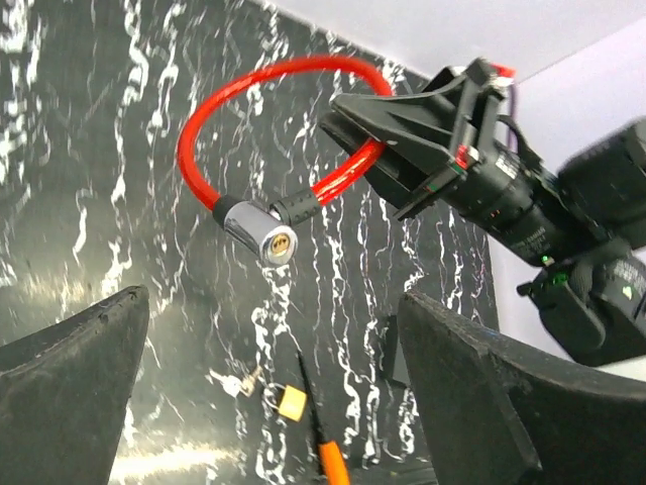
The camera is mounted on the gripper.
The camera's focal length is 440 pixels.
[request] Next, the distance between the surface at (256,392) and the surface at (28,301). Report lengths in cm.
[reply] 28.1 centimeters
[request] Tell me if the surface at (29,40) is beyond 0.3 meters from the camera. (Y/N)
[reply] Y
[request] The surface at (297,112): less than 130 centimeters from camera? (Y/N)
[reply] Y
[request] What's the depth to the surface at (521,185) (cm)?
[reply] 32.3 centimeters
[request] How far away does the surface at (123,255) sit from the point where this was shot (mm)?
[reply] 476 millimeters
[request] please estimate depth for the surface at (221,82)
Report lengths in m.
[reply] 0.610 meters
